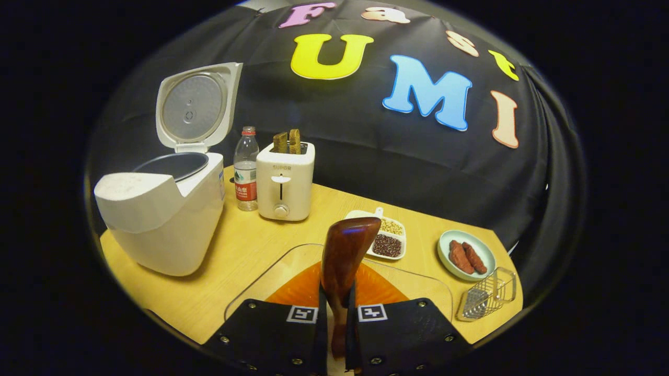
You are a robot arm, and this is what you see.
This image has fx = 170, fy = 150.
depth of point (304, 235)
About 33.0cm from the camera.
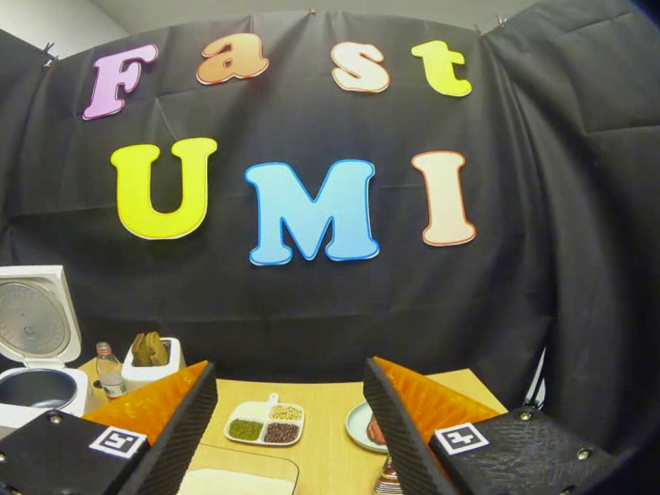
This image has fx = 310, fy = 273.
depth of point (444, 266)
About 80.5cm from the camera.
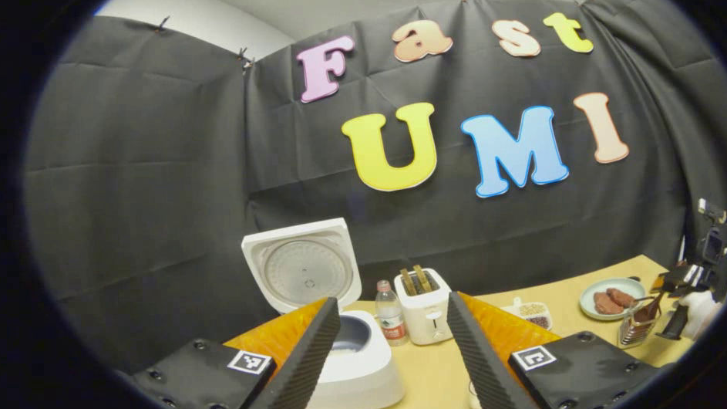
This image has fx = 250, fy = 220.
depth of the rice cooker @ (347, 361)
About 34.9cm from the camera.
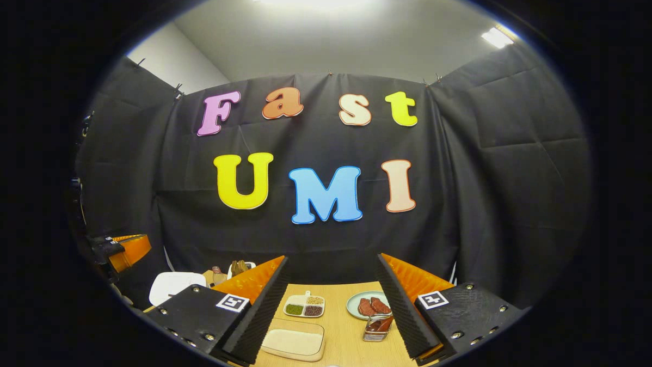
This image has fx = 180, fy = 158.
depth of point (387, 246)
About 80.8cm from the camera.
